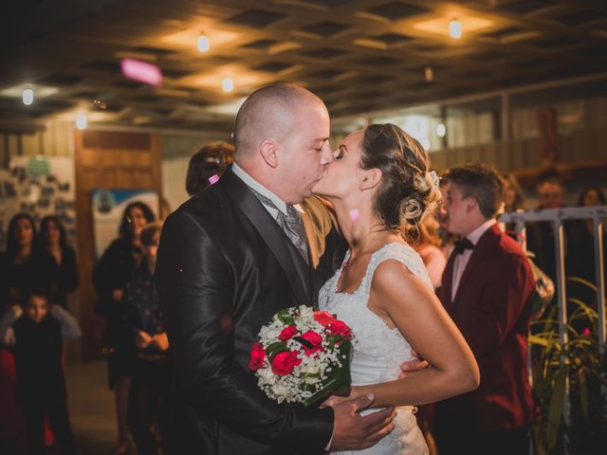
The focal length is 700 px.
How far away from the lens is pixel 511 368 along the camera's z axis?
10.5 feet

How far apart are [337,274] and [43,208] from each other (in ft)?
32.0

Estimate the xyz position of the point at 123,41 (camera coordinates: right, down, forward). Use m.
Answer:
(-1.91, -1.98, 7.39)

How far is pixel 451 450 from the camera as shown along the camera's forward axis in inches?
131

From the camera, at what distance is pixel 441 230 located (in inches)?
199

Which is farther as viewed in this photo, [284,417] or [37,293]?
[37,293]

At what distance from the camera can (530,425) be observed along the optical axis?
3543 millimetres

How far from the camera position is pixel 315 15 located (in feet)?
22.5

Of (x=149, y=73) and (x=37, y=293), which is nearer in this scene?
(x=37, y=293)

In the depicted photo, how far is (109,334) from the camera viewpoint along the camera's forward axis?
554 cm

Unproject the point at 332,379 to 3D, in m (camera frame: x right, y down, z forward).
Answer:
(0.08, 0.42, 1.90)

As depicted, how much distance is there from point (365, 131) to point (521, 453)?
1.78m

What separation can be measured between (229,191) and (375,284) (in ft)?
1.79

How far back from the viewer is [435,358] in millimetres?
2070

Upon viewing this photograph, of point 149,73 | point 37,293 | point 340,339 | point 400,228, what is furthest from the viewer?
point 149,73

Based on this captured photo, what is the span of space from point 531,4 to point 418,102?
5.07 m

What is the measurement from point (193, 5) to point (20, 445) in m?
4.06

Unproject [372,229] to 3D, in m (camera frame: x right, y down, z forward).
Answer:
(0.24, 0.01, 2.44)

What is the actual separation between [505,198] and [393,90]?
19.9 feet

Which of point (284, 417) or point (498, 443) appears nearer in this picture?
point (284, 417)

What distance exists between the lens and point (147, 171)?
12391mm

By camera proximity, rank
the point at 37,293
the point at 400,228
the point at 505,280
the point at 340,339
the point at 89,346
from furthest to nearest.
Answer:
the point at 89,346, the point at 37,293, the point at 505,280, the point at 400,228, the point at 340,339

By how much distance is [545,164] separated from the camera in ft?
33.3
